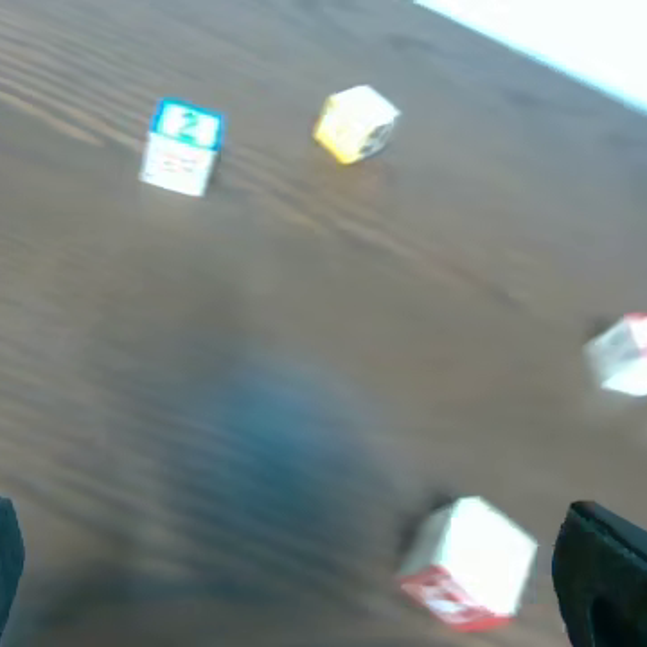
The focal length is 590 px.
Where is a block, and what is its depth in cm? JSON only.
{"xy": [184, 137], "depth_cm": 26.9}
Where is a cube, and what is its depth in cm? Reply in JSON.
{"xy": [360, 115], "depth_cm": 33.4}
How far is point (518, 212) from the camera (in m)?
0.39
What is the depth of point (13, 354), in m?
0.22
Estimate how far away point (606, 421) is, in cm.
30.3
